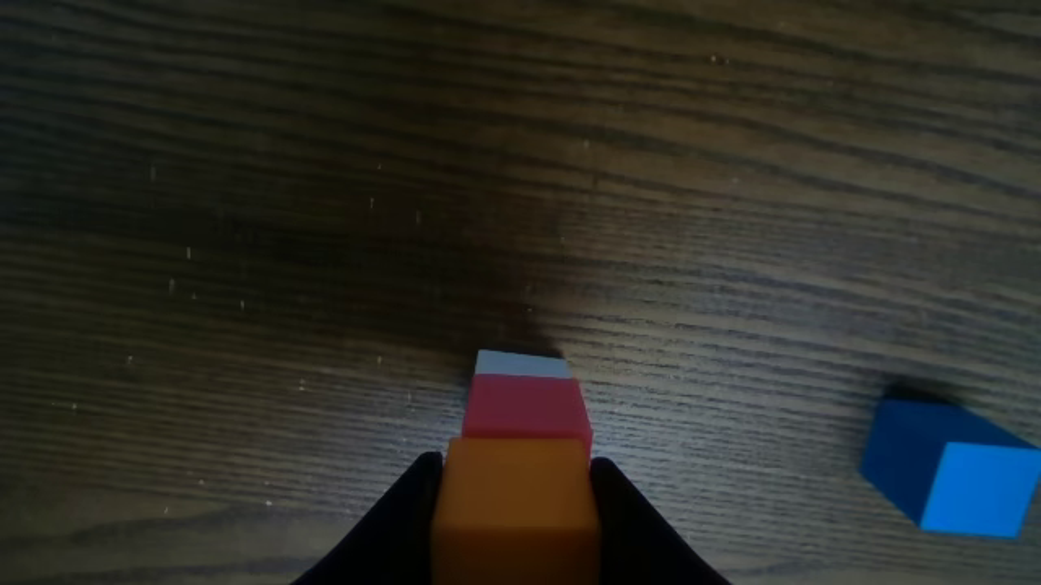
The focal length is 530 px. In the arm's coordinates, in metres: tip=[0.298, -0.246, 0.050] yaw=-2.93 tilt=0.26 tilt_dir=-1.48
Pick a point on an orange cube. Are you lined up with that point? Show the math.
Orange cube: at (516, 519)
Where the gripper would land: (511, 487)
Offset right in the picture ~ 0.001 m
Offset up in the picture ~ 0.005 m, after correcting for the viewing angle (in raw pixels, the point is below the landing spot)
Picture right, in the arm's axes = (cos(yaw), sin(yaw)) = (cos(-2.93), sin(-2.93)) = (-0.978, -0.210)
Picture up, in the arm's axes = (-sin(yaw), cos(yaw)) = (0.210, -0.978)
Move = offset right * picture right + offset up * picture up = 0.001 * (-0.978, -0.210) + 0.005 * (0.210, -0.978) = (0.000, -0.005) m
New position = tip + move = (0.298, -0.246) + (0.000, -0.005) = (0.298, -0.251) m
Length of the move = sqrt(0.000**2 + (-0.005)**2) = 0.005 m
Lined up (within 0.02 m)? 0.005 < 0.02, so yes
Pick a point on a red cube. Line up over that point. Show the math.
Red cube: at (527, 405)
Where the gripper would land: (511, 487)
Offset right in the picture ~ 0.004 m
Offset up in the picture ~ 0.008 m
Picture right, in the arm's axes = (cos(yaw), sin(yaw)) = (cos(-2.93), sin(-2.93)) = (-0.978, -0.210)
Picture up, in the arm's axes = (-sin(yaw), cos(yaw)) = (0.210, -0.978)
Move = offset right * picture right + offset up * picture up = 0.004 * (-0.978, -0.210) + 0.008 * (0.210, -0.978) = (-0.002, -0.009) m
New position = tip + move = (0.298, -0.246) + (-0.002, -0.009) = (0.296, -0.255) m
Length of the move = sqrt((-0.002)**2 + (-0.009)**2) = 0.009 m
Lined up already (within 0.02 m)? 0.009 < 0.02, so yes
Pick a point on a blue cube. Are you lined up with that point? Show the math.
Blue cube: at (953, 468)
Where the gripper would land: (511, 487)
Offset right in the picture ~ 0.115 m
Offset up in the picture ~ -0.012 m, after correcting for the viewing angle (in raw pixels, the point is above the landing spot)
Picture right, in the arm's axes = (cos(yaw), sin(yaw)) = (cos(-2.93), sin(-2.93)) = (-0.978, -0.210)
Picture up, in the arm's axes = (-sin(yaw), cos(yaw)) = (0.210, -0.978)
Move = offset right * picture right + offset up * picture up = 0.115 * (-0.978, -0.210) + (-0.012) * (0.210, -0.978) = (-0.115, -0.012) m
New position = tip + move = (0.298, -0.246) + (-0.115, -0.012) = (0.183, -0.258) m
Length of the move = sqrt((-0.115)**2 + (-0.012)**2) = 0.116 m
Lined up (within 0.02 m)? 0.116 >= 0.02, so no
